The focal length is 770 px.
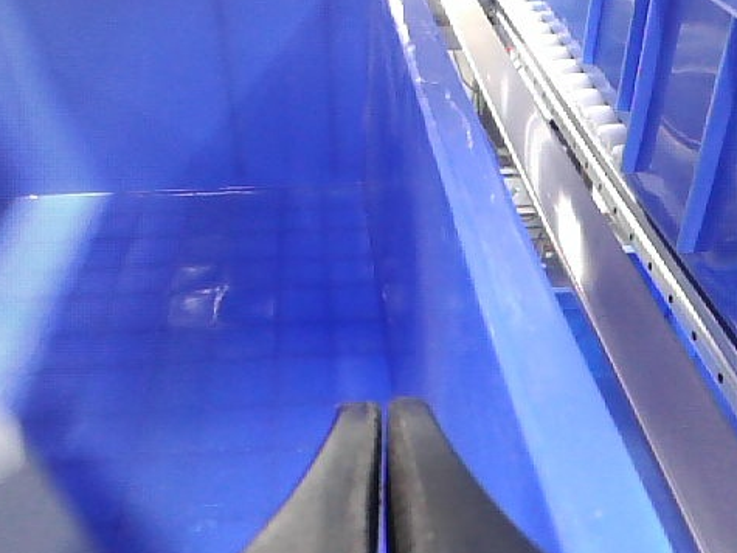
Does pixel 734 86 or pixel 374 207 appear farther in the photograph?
pixel 374 207

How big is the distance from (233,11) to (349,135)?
0.365 feet

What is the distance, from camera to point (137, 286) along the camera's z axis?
0.459m

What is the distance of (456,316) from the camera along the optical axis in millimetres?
211

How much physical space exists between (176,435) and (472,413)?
0.208 meters

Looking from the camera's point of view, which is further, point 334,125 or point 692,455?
point 334,125

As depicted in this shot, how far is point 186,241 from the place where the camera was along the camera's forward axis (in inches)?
19.64

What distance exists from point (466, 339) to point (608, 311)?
0.228m

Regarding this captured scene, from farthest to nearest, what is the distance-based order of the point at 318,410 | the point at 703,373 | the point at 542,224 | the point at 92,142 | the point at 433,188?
the point at 92,142 → the point at 542,224 → the point at 703,373 → the point at 318,410 → the point at 433,188

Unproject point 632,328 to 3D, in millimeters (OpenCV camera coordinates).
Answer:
(135, 27, 393)

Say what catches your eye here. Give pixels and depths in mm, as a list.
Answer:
- steel rail (689,432): 337 mm

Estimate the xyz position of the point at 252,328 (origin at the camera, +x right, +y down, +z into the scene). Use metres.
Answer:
(-0.064, 0.029, 0.426)

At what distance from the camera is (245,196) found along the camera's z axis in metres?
0.545

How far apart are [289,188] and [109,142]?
0.411 ft

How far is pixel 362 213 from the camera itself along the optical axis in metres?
0.523

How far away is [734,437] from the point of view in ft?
1.093

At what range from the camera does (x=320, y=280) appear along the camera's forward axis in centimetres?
46.3

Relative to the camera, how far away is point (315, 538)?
79 millimetres
